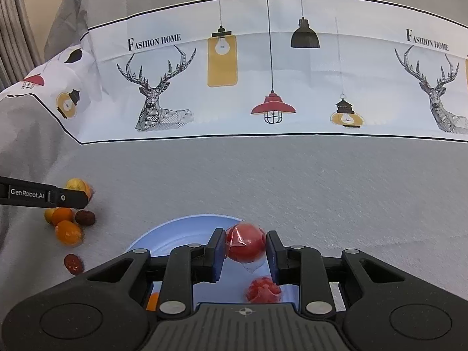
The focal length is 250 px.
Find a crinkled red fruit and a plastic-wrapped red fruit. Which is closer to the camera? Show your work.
Crinkled red fruit: pixel (264, 290), depth ≈ 20.9 cm
Plastic-wrapped red fruit: pixel (245, 242), depth ≈ 13.8 cm
Comparison: 13.8 < 20.9
Answer: plastic-wrapped red fruit
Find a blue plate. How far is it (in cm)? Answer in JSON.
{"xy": [181, 234], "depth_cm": 27.2}
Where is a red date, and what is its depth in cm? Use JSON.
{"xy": [73, 264], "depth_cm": 24.2}
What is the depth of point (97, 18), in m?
0.428
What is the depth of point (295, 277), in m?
0.093
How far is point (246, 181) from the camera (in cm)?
34.3
